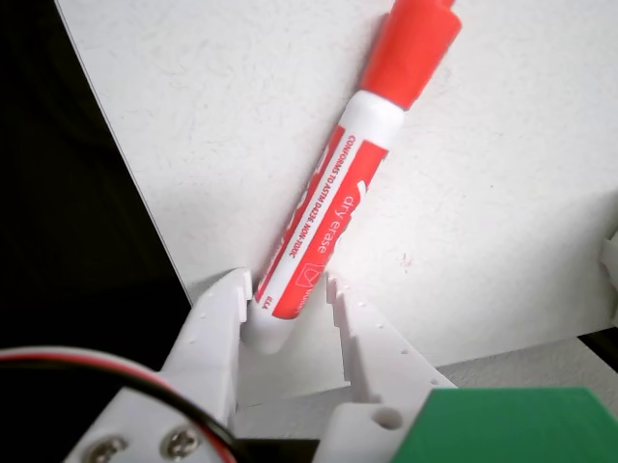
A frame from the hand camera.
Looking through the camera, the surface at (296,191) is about 0.145 metres away.
